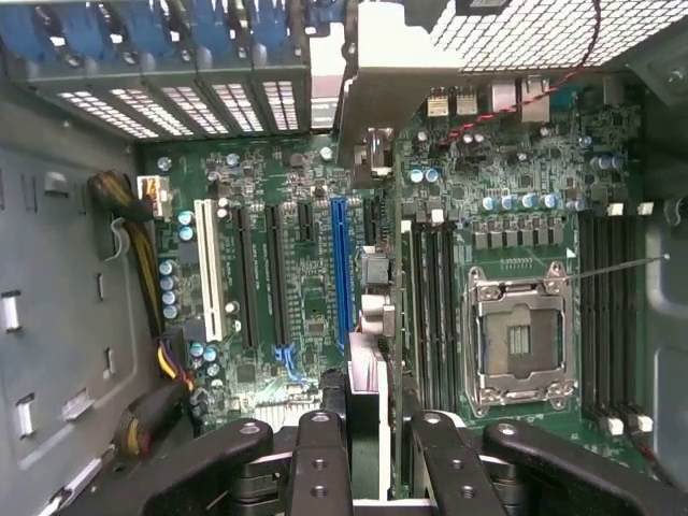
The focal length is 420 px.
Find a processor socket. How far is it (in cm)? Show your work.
Location: (519, 354)
Edge pixels: (515, 279), (521, 402)
Size in pixels = √((521 - 515)² + (402 - 279)²) = 123 px
Actual size ≈ 8.3 cm
Distance from the camera = focal length × actual size / size in pixels = 420 × 8.3 / 123 = 28.3 cm
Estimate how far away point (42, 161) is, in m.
0.168
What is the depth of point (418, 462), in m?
0.095
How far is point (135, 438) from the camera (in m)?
0.200
